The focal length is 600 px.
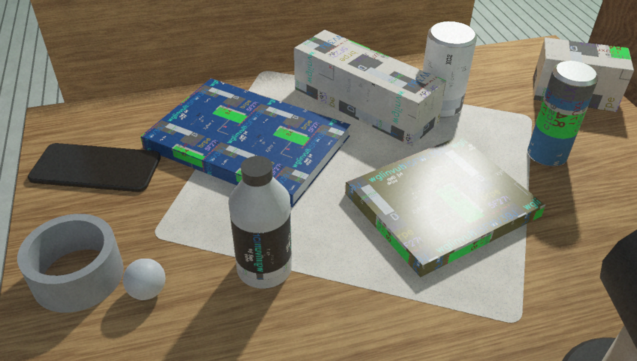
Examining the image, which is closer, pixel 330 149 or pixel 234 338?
pixel 234 338

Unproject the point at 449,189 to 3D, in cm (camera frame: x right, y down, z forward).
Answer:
(16.0, 1.1, 73.3)

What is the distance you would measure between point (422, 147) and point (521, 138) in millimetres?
144

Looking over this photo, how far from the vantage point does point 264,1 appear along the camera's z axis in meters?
1.204

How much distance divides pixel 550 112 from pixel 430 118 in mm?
158

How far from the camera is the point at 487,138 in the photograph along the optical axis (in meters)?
0.840

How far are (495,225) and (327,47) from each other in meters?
0.364

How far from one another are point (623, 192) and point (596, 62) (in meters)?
0.208

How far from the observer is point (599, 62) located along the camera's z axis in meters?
0.858

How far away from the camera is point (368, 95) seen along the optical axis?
827 mm

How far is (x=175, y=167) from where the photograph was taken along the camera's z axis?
79.0 centimetres

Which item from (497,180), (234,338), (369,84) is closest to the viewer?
(234,338)

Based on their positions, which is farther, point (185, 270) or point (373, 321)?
point (185, 270)

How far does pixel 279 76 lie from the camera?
0.951 meters

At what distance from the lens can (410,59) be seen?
3.258 feet

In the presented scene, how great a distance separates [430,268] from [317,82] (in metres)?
0.352

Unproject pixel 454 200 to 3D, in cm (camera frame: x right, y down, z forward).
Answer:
(16.3, 2.4, 71.9)

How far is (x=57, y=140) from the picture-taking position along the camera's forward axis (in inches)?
32.63

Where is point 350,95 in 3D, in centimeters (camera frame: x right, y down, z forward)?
(4.5, -12.0, 85.2)

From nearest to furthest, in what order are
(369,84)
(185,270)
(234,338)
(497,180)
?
(234,338) → (185,270) → (497,180) → (369,84)

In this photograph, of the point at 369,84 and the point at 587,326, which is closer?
the point at 587,326

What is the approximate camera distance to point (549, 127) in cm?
75.8

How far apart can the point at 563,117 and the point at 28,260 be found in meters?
0.632
